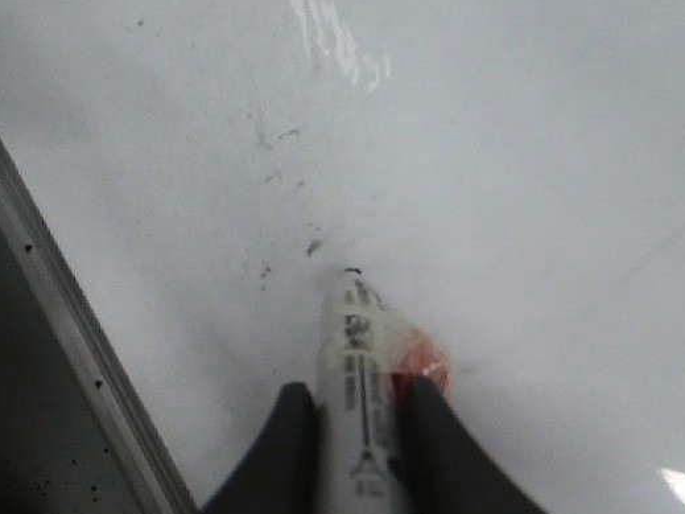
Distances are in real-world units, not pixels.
distance between point (473,116) and point (100,435) - 17.0 cm
point (628,27) depth from viewpoint - 16.3 cm
3D distance between point (188,140) and point (306,229) - 5.5 cm
point (188,140) camera distance - 22.3 cm
point (214,452) distance from lens - 22.0 cm
line length point (252,375) to point (628,27) - 15.0 cm
point (473,116) or point (100,435) in front - point (473,116)
